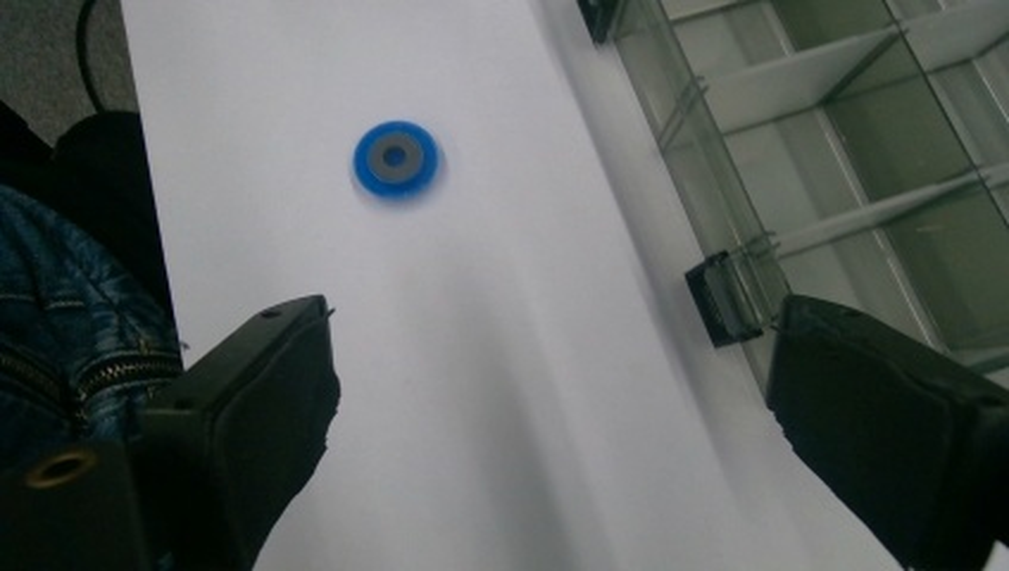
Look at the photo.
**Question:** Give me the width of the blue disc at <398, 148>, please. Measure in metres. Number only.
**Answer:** 0.028

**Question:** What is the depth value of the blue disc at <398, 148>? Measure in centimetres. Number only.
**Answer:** 17.9

